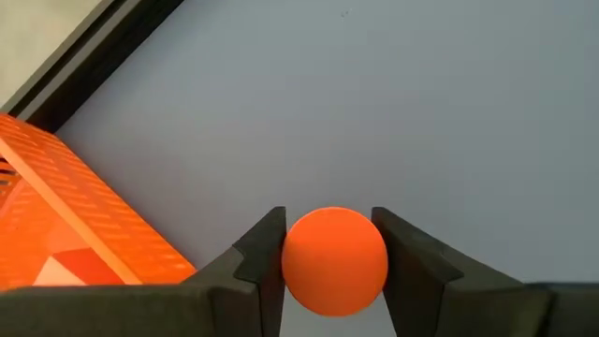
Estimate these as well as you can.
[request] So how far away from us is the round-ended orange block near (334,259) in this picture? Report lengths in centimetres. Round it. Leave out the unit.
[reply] 8
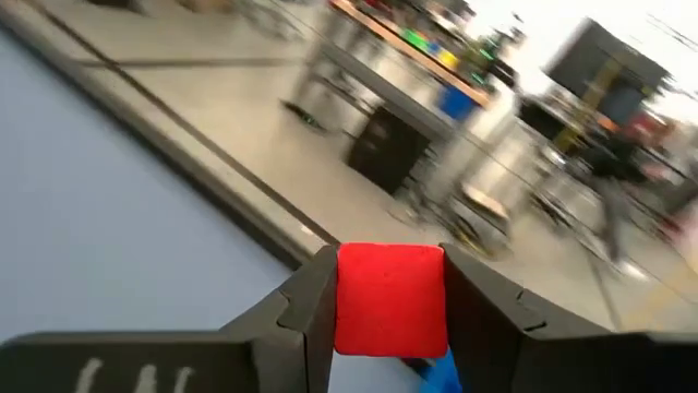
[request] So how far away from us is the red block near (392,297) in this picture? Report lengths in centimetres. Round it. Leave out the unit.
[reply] 9
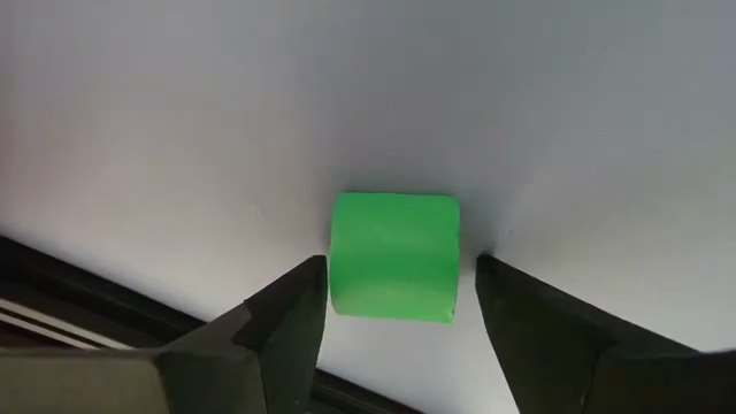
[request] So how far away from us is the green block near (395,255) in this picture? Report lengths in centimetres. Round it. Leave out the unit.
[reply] 9
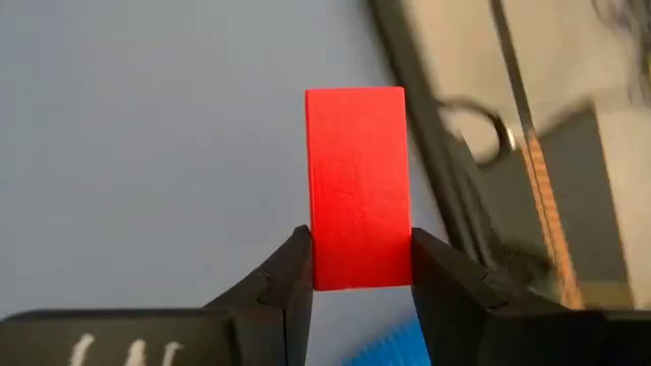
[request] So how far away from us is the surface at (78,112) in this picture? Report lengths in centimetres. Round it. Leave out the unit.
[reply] 16
